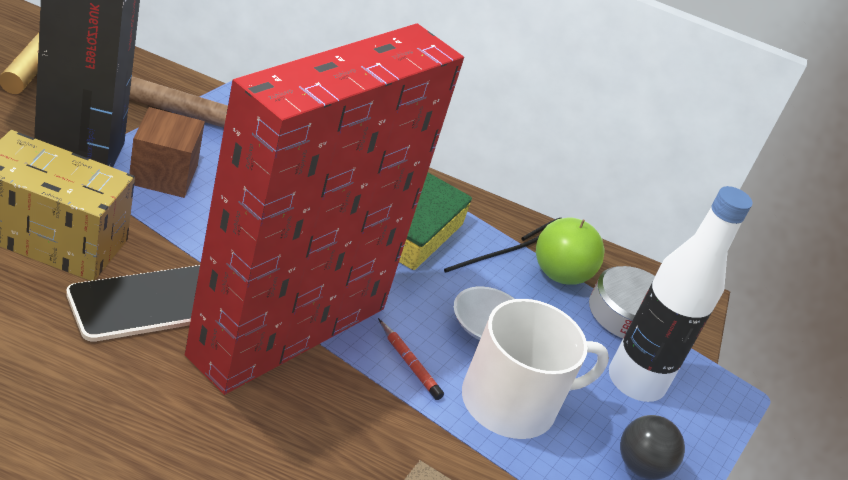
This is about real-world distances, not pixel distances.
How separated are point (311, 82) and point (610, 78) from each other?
2.626ft

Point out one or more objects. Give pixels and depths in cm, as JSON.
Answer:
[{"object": "box", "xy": [315, 198], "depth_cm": 89.0}, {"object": "mug", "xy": [517, 386], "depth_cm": 98.1}]

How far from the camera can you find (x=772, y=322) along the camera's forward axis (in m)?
2.367

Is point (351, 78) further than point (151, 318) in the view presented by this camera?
No

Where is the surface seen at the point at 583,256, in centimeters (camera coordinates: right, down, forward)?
(16.2, 1.7, 116.3)

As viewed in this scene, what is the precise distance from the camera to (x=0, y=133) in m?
1.162

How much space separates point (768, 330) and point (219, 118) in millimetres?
1472

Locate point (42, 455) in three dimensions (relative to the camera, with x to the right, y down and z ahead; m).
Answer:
(-0.295, 0.167, 0.885)

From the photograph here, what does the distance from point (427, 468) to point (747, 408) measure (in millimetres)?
373

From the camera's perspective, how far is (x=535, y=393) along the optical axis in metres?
0.984

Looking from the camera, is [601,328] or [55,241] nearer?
[55,241]

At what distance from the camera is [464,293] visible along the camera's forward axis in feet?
3.695

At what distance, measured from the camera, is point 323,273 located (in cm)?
97.3

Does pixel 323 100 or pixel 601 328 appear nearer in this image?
pixel 323 100

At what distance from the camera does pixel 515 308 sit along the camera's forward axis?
1036 mm

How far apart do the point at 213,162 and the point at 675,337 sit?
0.512m

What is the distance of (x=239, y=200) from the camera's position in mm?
863

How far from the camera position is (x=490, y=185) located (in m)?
1.716
